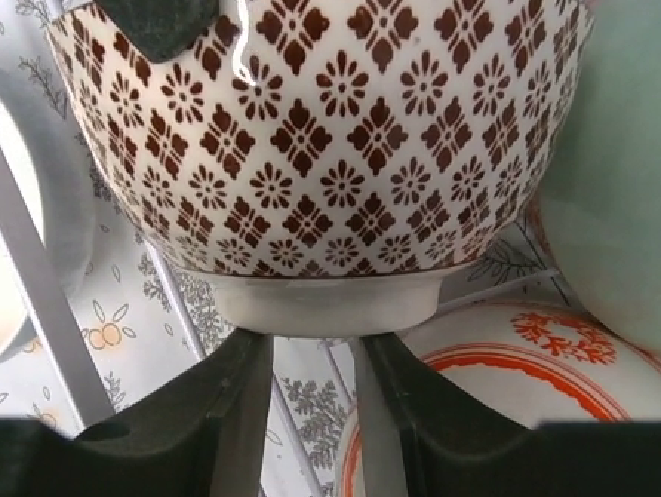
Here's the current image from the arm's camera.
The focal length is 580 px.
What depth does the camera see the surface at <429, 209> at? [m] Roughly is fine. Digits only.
0.10
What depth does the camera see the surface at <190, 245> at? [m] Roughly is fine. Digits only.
0.11
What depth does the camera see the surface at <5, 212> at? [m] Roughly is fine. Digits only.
0.12
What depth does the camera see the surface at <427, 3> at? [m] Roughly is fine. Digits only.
0.08
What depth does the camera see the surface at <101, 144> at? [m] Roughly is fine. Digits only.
0.11
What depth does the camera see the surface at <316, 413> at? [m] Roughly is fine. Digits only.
0.23
